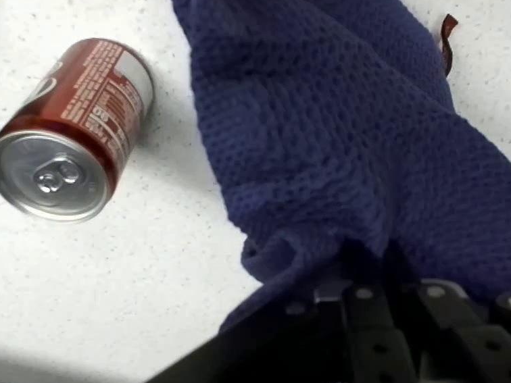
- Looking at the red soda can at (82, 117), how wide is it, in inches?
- Something like 2in.
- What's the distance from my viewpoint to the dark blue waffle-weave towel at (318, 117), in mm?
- It's about 139mm away.
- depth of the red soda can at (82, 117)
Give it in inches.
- Close to 9in.
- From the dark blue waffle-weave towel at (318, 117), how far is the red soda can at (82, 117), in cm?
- Roughly 13cm.
